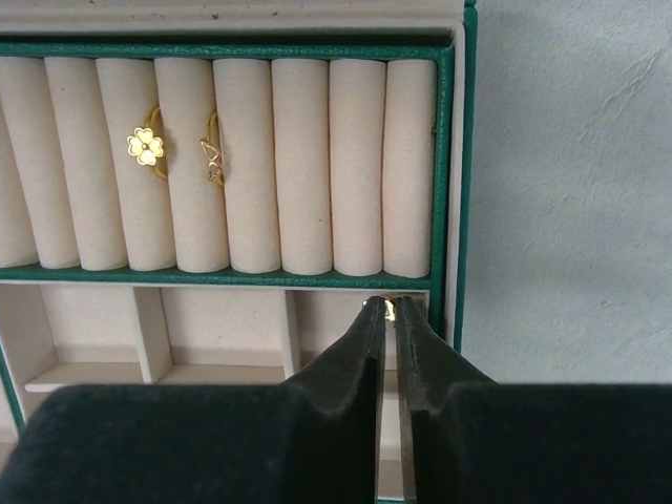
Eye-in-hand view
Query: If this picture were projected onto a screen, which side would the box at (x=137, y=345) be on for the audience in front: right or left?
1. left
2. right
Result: 1
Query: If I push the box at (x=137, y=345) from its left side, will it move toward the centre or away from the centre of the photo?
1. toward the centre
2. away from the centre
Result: 1
